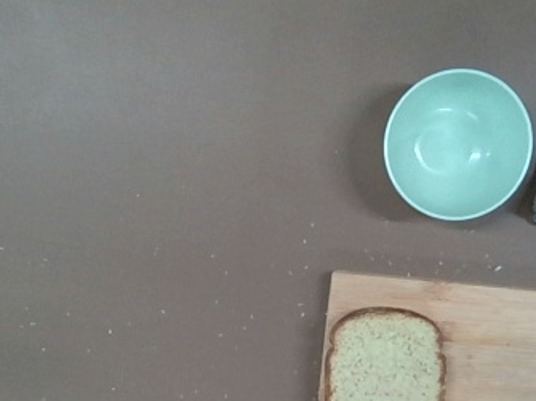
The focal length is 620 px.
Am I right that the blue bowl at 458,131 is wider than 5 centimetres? yes
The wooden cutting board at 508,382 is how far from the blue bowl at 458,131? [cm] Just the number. 23.4
